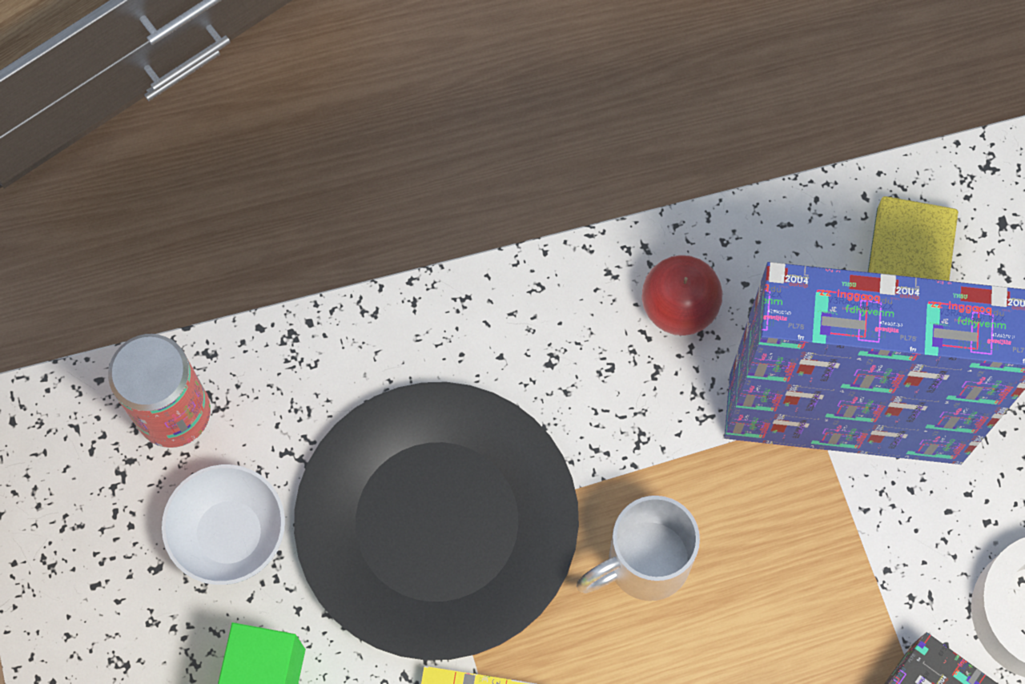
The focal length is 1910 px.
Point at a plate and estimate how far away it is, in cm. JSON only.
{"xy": [436, 521], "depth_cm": 163.2}
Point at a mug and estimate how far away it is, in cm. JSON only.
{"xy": [648, 549], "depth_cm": 162.2}
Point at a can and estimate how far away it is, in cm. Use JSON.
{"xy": [159, 390], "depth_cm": 154.7}
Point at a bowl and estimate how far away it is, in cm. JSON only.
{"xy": [223, 525], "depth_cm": 163.2}
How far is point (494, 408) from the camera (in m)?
1.653
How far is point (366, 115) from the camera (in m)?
2.645
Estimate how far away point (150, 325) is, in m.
2.549
